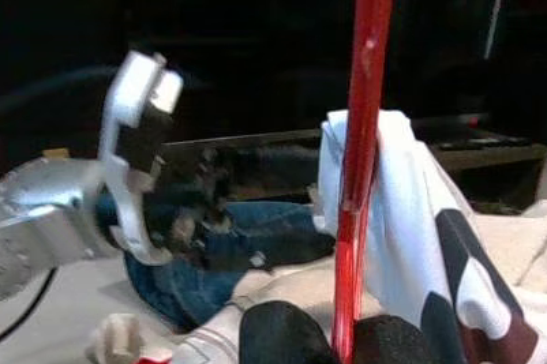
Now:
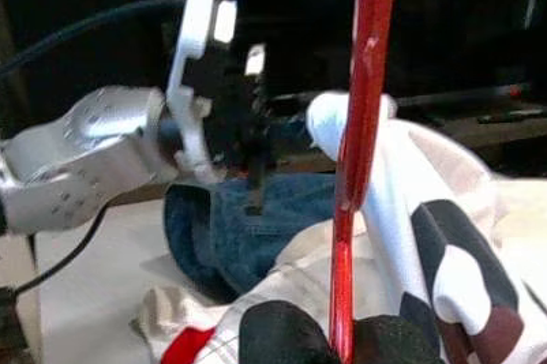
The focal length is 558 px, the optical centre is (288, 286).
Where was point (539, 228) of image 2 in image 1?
hidden
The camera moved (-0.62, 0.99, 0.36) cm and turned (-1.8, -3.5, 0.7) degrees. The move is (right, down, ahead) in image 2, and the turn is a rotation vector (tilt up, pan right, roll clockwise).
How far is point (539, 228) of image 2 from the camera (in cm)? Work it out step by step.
Match in image 1: hidden, so can't triangulate
Estimated depth ≈ 40.2 cm
